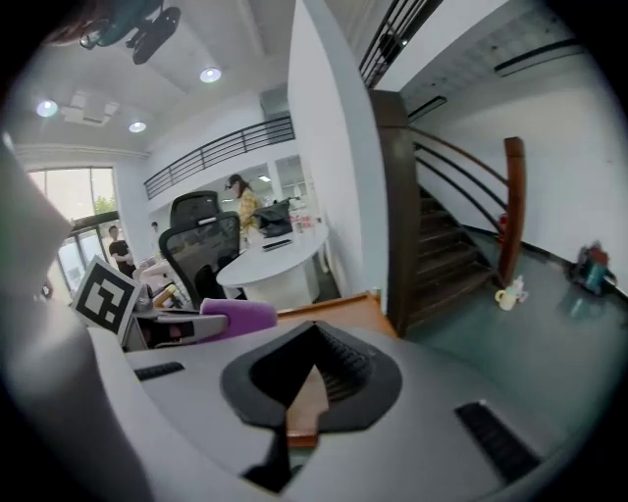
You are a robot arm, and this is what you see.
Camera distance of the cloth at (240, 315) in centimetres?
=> 20
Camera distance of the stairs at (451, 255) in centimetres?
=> 104
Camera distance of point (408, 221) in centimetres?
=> 47
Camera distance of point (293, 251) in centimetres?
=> 63
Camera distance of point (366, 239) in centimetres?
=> 49
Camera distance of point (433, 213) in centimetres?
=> 134
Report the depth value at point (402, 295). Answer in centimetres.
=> 57
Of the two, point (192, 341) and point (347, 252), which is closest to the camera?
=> point (192, 341)
